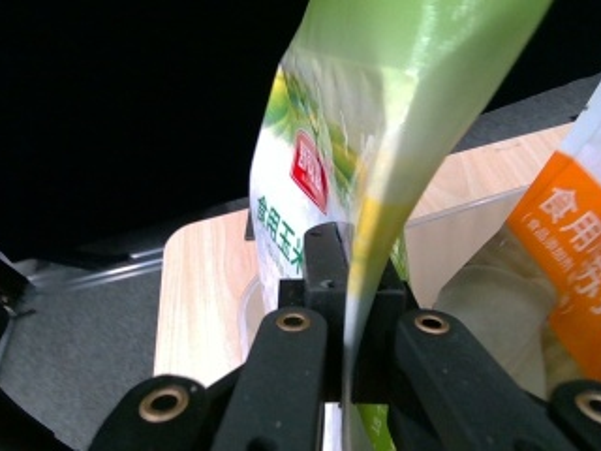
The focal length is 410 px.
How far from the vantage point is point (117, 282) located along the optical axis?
1191mm

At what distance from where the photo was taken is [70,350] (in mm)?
1083

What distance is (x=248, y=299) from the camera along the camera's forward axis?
0.626ft

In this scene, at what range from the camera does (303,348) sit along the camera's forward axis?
0.065 meters

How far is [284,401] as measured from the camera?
54mm

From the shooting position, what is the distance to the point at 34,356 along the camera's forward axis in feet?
3.596

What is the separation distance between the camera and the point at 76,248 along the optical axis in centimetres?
120.0

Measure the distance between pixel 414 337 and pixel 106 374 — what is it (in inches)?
44.58

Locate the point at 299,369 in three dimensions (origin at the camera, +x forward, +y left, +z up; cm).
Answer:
(6.0, 0.0, -2.1)

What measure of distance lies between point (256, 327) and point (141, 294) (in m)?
1.062

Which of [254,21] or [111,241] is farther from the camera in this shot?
[111,241]

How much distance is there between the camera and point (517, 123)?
1050 millimetres

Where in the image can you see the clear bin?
(474, 245)

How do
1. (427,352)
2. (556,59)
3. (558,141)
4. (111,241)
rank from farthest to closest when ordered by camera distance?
(111,241) > (556,59) > (558,141) > (427,352)

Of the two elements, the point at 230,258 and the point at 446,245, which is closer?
the point at 446,245

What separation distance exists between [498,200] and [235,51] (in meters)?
0.685

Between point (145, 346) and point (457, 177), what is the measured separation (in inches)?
37.38

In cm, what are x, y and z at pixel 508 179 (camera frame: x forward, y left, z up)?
(31.7, -16.1, 3.6)
